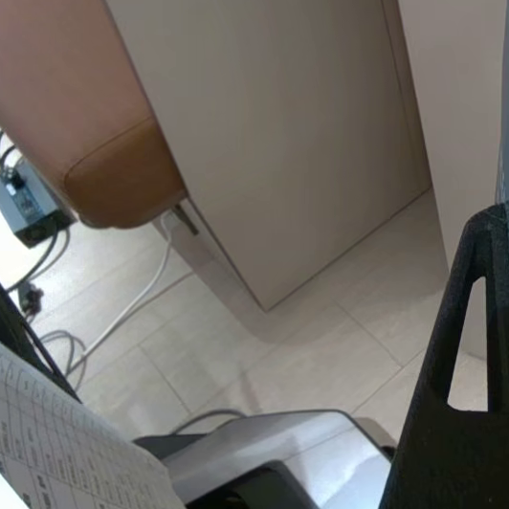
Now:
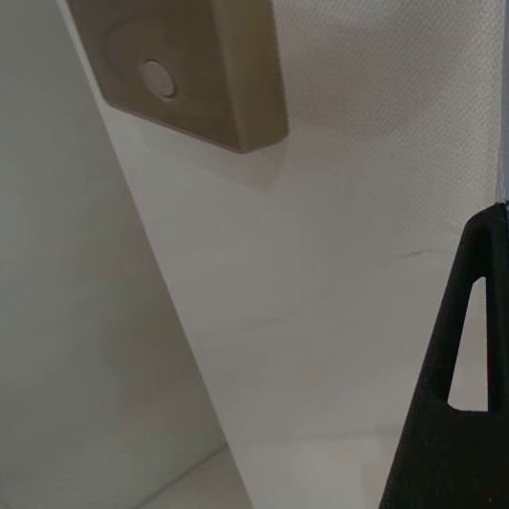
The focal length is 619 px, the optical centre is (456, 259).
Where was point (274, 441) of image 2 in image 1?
[460, 71]
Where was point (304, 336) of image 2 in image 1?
out of view
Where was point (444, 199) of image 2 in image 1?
out of view
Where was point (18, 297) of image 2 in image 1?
[223, 56]
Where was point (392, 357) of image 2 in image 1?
out of view
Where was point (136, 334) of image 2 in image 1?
[308, 104]
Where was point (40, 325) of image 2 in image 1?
[240, 86]
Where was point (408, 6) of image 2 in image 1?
out of view
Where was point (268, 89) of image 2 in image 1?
out of view
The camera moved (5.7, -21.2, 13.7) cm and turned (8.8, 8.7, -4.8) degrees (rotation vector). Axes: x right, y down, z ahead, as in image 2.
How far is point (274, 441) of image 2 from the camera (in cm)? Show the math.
Match in image 1: (460, 71)
Lens distortion: small
Without the rotation = (460, 71) rotated by (-8.8, -8.7, 4.8) degrees = (378, 167)
Parallax in y = 167 - 441 = -274 px
Pixels from centre = 167 - 259 = -92 px
Depth = (focal length * move down - pixels from centre * move ahead) / parallax = (619 * (-21.2) - (-92) * 13.7) / (-274) = (-13122.8 - (-1260.4)) / (-274) = -11862.4 / (-274) = 43.3 cm
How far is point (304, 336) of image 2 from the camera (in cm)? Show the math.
Match in image 1: out of view, so can't triangulate
Depth by eye ≈ 31.5 cm
